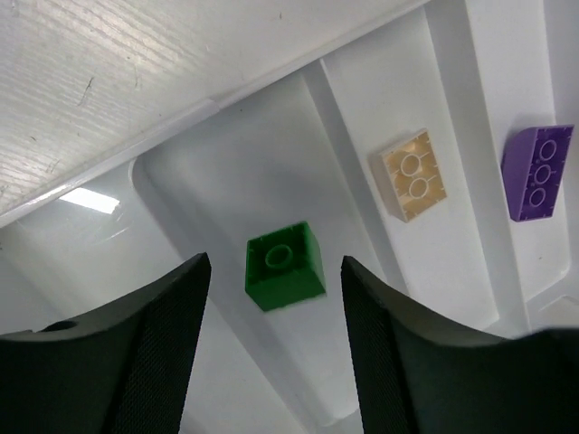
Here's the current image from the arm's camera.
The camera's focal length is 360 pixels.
Q: would 5.7 cm of forward travel leave the gripper short of the purple brick near (536, 154)
Return JSON.
A: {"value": true}
Q: Would a move to the left bring the gripper in line with the purple brick near (536, 154)? Return JSON.
A: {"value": false}
Q: The distance from the gripper fingertips to the green brick near (284, 271) is what in cm? Round it. Return JSON.
A: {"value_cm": 1}
